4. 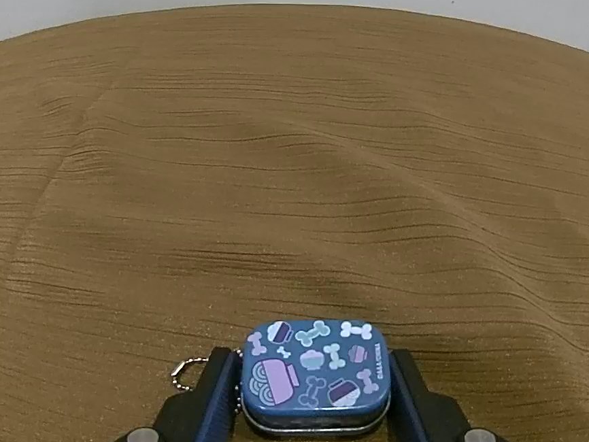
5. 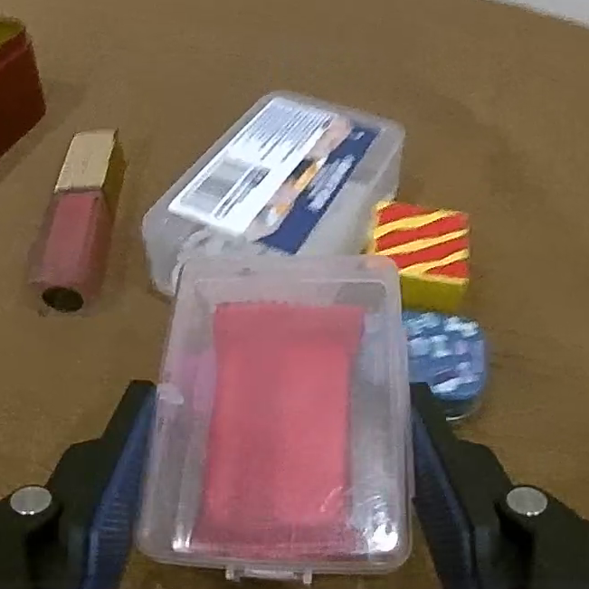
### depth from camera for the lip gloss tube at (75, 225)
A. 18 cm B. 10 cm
A

